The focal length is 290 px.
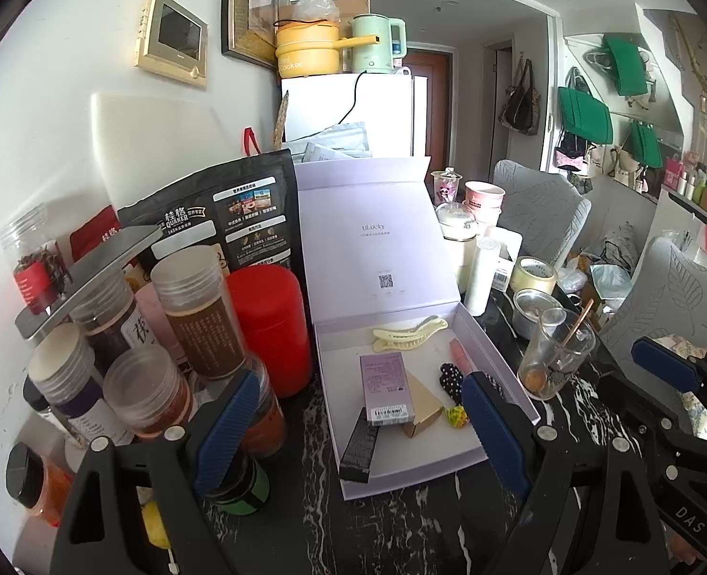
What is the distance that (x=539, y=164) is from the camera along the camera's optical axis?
1.604 meters

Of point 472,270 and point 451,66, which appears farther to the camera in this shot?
point 451,66

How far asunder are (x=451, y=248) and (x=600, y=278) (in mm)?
1644

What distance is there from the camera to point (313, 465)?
0.280m

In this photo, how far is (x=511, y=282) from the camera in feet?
1.779

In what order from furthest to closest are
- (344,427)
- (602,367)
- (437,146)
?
(437,146) → (602,367) → (344,427)

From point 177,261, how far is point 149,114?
1.029 ft

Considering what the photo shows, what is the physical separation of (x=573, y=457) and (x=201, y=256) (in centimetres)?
24.3

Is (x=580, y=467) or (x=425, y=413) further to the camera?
(x=425, y=413)

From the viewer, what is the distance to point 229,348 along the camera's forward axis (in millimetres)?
225

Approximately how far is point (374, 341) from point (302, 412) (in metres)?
0.152

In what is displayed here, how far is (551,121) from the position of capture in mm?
1359

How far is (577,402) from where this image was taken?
310 millimetres

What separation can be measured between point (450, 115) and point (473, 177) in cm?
98.9

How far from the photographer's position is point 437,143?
3.516m

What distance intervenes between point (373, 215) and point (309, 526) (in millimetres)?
432

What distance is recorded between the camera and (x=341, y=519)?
22.6cm

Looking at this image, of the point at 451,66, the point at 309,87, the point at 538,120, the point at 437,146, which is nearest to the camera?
the point at 309,87

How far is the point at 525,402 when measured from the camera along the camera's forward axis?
0.276m

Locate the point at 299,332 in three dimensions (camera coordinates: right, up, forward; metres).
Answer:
(-0.061, -0.051, 0.322)

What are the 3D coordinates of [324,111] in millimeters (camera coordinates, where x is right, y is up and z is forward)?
(-101, 601, 865)

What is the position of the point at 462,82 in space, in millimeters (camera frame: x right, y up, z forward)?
(1301, 2499, 2717)

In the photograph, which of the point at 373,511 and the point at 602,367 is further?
the point at 602,367
